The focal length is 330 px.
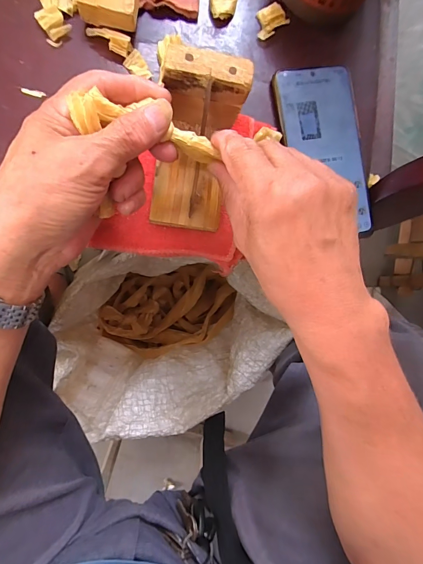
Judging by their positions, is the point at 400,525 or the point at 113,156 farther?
the point at 400,525

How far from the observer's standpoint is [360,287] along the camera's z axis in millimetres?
200

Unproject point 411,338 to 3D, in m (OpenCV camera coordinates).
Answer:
(0.186, 0.053, 0.302)

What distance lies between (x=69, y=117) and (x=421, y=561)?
355mm

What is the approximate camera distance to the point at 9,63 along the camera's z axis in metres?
0.277

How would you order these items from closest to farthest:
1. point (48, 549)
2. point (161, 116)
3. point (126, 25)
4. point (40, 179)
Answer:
1. point (40, 179)
2. point (161, 116)
3. point (126, 25)
4. point (48, 549)

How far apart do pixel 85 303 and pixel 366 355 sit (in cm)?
35.5

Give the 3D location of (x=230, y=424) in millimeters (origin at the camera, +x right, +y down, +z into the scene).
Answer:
(34, 252, 574)

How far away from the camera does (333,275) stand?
193 millimetres

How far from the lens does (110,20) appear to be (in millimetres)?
268

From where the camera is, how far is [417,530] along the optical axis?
0.685 feet

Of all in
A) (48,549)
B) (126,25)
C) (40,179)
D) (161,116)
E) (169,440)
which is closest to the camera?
(40,179)

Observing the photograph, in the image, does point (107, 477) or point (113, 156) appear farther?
point (107, 477)

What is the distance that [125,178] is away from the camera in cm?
21.9

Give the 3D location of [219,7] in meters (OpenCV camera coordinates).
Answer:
(0.007, -0.248, 0.294)

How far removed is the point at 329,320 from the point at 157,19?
308mm

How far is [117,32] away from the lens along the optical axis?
0.898 ft

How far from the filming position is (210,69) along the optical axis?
21.6cm

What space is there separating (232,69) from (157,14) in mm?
142

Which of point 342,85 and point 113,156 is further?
point 342,85

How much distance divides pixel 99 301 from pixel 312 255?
355mm

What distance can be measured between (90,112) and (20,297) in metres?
0.120

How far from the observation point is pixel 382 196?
29.6cm
